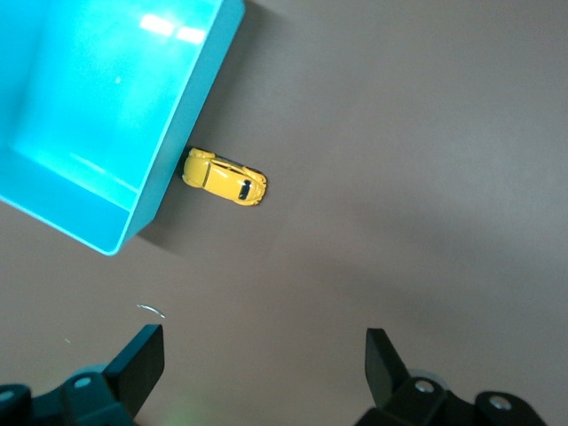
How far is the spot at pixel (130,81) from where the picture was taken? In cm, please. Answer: 43.0
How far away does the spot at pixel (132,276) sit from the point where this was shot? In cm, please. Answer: 49.9
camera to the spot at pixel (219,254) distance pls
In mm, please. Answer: 478
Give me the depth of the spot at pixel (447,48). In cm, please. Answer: 38.5
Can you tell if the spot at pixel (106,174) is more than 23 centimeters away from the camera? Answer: yep
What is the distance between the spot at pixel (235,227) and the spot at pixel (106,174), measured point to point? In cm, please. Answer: 19.1
